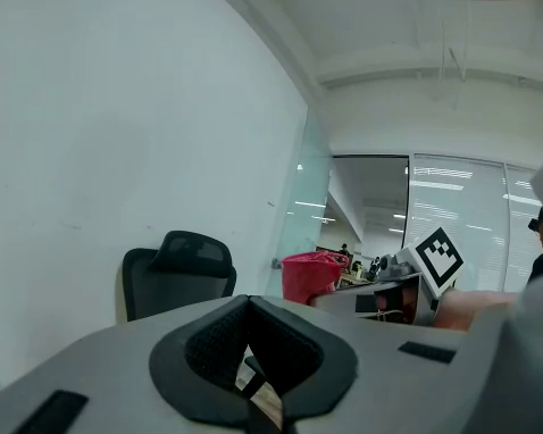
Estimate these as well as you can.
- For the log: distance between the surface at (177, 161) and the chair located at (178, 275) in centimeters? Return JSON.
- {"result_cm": 49.8}
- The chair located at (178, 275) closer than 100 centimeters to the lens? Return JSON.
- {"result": true}
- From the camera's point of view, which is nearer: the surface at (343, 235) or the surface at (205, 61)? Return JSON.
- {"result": "surface at (205, 61)"}
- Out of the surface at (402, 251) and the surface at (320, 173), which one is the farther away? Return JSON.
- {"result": "surface at (320, 173)"}
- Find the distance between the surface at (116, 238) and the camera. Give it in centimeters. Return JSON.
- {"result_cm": 48.8}
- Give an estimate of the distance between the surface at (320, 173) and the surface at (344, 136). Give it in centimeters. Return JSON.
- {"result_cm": 68.3}
